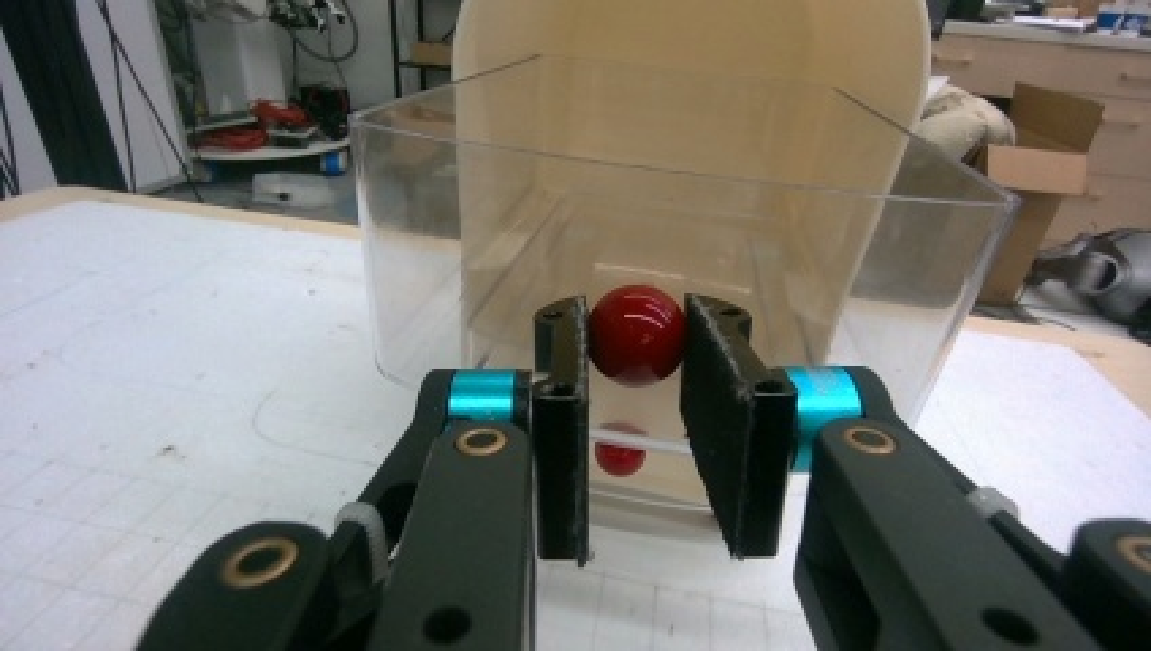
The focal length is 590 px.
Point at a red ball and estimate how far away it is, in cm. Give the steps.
Position in the image: (633, 334)
Edges: (636, 286), (636, 383)
Apparent size = 383 - 286 = 97 px
Real size: about 1.9 cm
Distance from the camera = focal length * real size / apparent size = 590 * 1.9 / 97 = 11.6 cm
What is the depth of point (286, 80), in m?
2.647
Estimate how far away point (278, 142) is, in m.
2.334
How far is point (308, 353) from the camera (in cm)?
32.4
